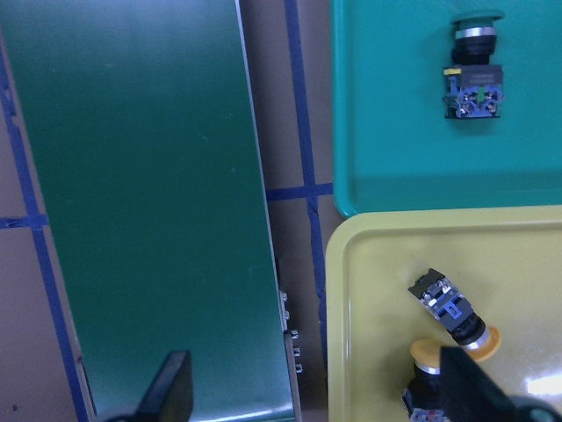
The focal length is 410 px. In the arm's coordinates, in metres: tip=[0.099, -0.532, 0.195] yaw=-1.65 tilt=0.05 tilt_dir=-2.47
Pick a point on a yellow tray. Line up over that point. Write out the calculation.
Yellow tray: pixel (500, 254)
Where the gripper would land: (288, 243)
Gap right in the image: about 0.189 m
Gap up in the image: about -0.016 m
Image right, in the arm's axes = (cos(yaw), sin(yaw)) = (cos(-1.65), sin(-1.65)) = (-0.079, -0.997)
Image up, in the arm's axes = (-sin(yaw), cos(yaw)) = (0.997, -0.079)
Move = gap right * image right + gap up * image up = 0.189 * (-0.079, -0.997) + (-0.016) * (0.997, -0.079) = (-0.031, -0.187) m
Goal = tip + move = (0.099, -0.532) + (-0.031, -0.187) = (0.068, -0.719) m
Distance to move = sqrt((-0.031)^2 + (-0.187)^2) = 0.190 m
Already lined up (within 0.02 m)? 0.190 >= 0.02, so no
